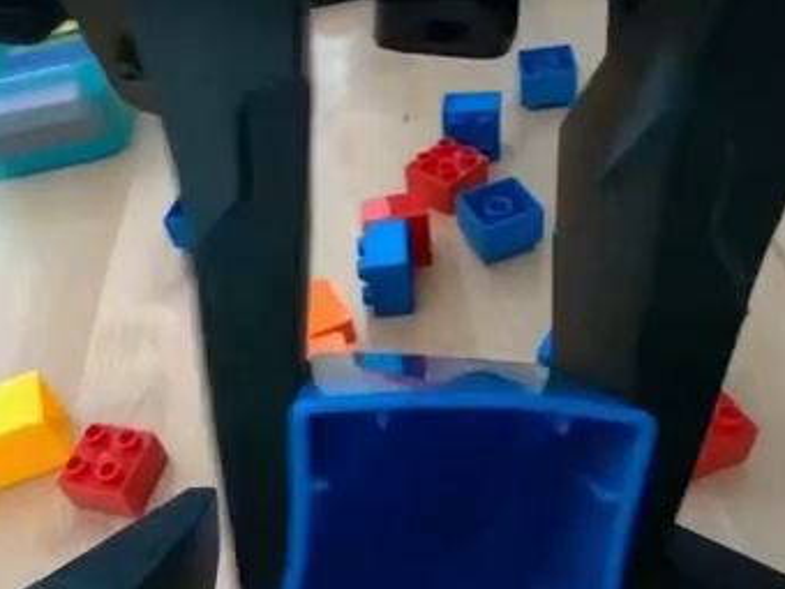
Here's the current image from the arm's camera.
Prompt: With pixel columns counted from the left edge, is the red block @ x=114, y=465's column minus the centre column negative or positive?
Response: negative

Prompt: If the gripper moved a little to the left in this view, would it get closer to the red block @ x=114, y=465?
Response: yes

Prompt: When rendering a z-buffer whose values increase with distance from the camera, which has the larger value, the red block @ x=114, y=465 or the small blue cube block @ x=546, y=63?
Response: the small blue cube block

Prompt: To close the horizontal gap between the small blue cube block @ x=546, y=63 and the gripper by moving only the small blue cube block @ x=546, y=63, should it be shifted right or left?
Response: left

Prompt: If the picture were mirrored top-to-bottom, would the small blue cube block @ x=546, y=63 then sit nearer the top edge than the red block @ x=114, y=465?
Response: no

Prompt: Would the small blue cube block @ x=546, y=63 survive a crop that discards the right half of the image?
Response: no

